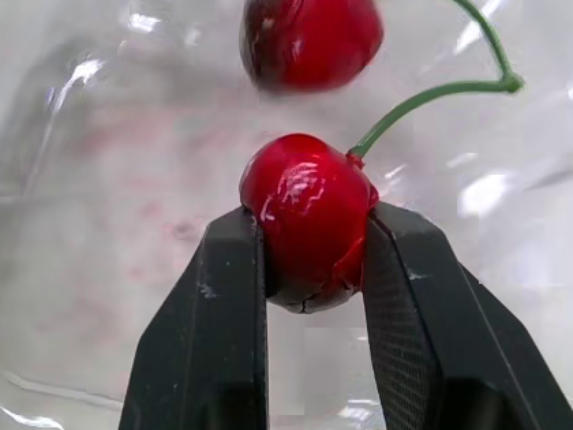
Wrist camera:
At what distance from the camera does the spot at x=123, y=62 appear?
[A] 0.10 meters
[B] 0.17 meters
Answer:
B
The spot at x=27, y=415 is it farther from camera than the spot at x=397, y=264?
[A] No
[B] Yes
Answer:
B
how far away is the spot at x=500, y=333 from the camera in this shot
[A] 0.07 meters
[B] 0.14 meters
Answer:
A
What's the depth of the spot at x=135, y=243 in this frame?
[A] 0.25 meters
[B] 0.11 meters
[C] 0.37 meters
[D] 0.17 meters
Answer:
D
